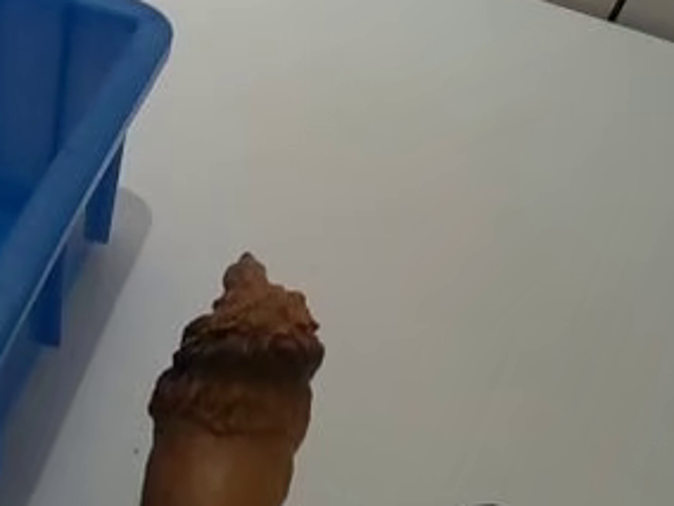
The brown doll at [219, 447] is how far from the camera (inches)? 7.3
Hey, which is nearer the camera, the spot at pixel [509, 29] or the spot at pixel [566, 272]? spot at pixel [566, 272]
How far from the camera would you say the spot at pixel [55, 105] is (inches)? 10.9
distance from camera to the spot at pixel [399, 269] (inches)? 13.0
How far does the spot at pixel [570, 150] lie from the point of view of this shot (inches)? 16.7
